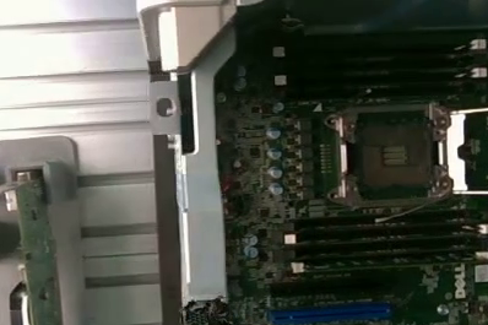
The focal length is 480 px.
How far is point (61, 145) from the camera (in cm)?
37.1
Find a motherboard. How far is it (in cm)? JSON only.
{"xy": [397, 177], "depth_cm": 36.3}
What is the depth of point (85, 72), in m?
0.37
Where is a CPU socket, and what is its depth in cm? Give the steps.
Position in the image: (391, 146)
Endpoints: (338, 157), (444, 154)
Apparent span = √((444 − 338)² + (157 − 154)²) = 106 px
Actual span ≈ 8.1 cm
Distance from the camera = focal length × actual span ÷ apparent span = 480 × 8.1 ÷ 106 = 36.7 cm
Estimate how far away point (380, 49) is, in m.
0.36
